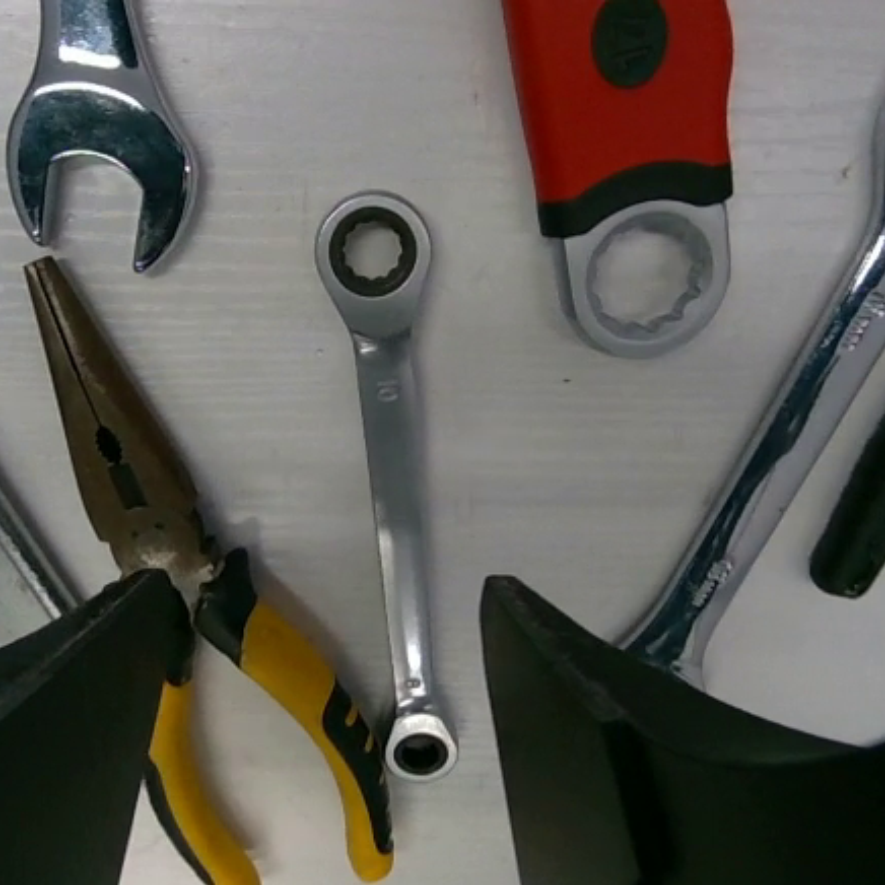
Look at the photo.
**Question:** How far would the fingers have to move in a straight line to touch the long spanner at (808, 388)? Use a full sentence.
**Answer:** Distance from the claw tips to the long spanner at (808, 388) is estimated at 0.106 meters.

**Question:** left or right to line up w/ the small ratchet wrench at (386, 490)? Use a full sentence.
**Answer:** To grasp the small ratchet wrench at (386, 490), the jaws have to slide right.

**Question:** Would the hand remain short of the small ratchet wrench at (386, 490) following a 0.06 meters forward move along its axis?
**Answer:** no

